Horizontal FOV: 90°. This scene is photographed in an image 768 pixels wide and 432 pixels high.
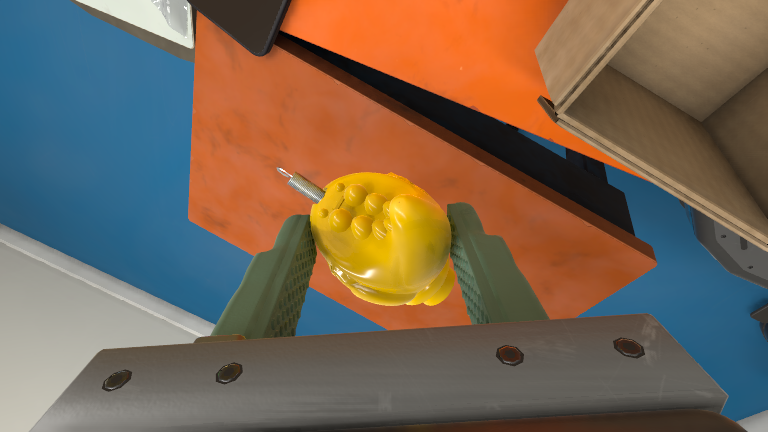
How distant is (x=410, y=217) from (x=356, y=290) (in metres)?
0.05

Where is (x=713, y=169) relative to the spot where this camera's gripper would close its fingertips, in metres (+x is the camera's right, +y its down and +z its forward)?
(0.169, -0.029, 0.031)

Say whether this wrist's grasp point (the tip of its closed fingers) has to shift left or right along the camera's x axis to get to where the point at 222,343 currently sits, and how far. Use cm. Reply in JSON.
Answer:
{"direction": "left", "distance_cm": 3.0}

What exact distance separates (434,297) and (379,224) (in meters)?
0.07

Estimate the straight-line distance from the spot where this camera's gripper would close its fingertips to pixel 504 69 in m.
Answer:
0.18

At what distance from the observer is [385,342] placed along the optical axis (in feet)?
0.24

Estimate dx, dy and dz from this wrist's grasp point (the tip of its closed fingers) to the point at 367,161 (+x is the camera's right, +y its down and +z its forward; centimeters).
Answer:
(-1.4, -5.8, 20.6)

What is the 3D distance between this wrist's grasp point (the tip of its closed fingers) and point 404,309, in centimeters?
35.0

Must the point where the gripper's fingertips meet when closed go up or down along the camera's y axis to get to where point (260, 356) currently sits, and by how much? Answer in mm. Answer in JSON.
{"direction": "down", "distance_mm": 21}

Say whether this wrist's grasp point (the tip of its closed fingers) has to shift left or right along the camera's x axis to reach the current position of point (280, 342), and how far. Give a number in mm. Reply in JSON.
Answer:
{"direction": "left", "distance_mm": 19}

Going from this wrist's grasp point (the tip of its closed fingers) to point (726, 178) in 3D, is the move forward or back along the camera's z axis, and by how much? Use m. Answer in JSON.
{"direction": "forward", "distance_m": 0.030}

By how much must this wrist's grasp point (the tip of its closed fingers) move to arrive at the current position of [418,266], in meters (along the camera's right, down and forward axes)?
(0.013, 0.011, -0.035)

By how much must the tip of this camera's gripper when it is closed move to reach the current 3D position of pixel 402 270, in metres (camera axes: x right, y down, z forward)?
(0.008, 0.013, -0.032)

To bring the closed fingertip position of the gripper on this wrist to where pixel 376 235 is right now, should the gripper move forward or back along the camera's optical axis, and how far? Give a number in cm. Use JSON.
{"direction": "back", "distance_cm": 3.0}

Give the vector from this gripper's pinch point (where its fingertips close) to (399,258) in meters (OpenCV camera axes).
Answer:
(0.007, 0.008, -0.036)

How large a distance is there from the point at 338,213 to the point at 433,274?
0.138 feet

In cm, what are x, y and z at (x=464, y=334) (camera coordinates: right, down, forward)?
(1.5, 2.3, 7.3)

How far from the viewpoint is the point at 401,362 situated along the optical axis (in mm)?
69

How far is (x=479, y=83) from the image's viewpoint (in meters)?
0.29

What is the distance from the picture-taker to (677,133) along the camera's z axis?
0.21 metres
